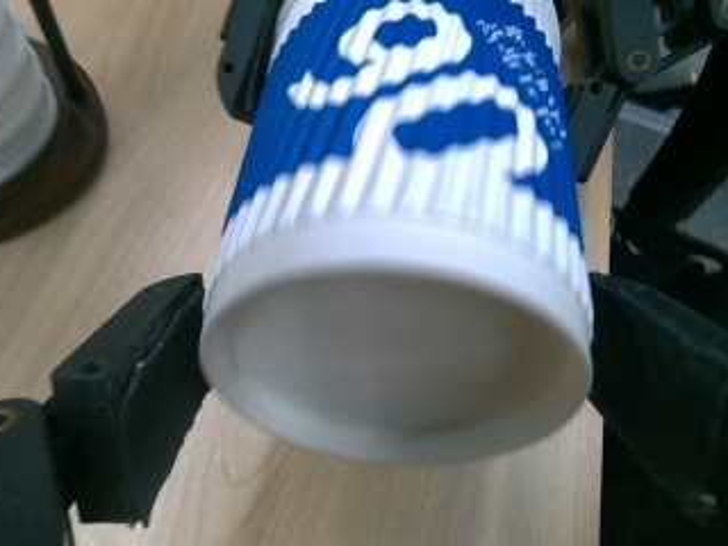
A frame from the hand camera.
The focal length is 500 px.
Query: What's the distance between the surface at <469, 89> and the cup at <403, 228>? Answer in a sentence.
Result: Going straight from the surface at <469, 89> to the cup at <403, 228> covers 24 millimetres.
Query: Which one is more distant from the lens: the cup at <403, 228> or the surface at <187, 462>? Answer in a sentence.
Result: Of the cup at <403, 228> and the surface at <187, 462>, the camera is farther from the surface at <187, 462>.
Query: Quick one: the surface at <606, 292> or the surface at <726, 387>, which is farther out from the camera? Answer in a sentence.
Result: Ranking the surface at <726, 387> and the surface at <606, 292> by depth, the farther comes out as the surface at <606, 292>.
